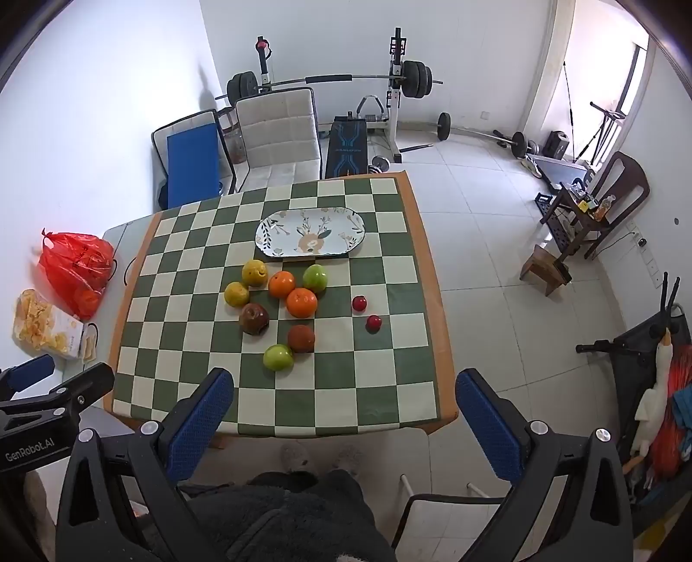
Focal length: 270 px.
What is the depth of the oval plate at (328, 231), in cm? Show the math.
Actual span ≈ 27.2 cm
Edge pixels: (255, 234), (364, 230)
Apparent span = sqrt((364 - 255)^2 + (234 - 230)^2) = 109 px
Distance from the camera = focal length * actual span / apparent span = 270 * 27.2 / 109 = 67.4 cm
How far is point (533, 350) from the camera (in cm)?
116.9
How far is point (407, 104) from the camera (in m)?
1.946
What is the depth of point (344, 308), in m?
0.559
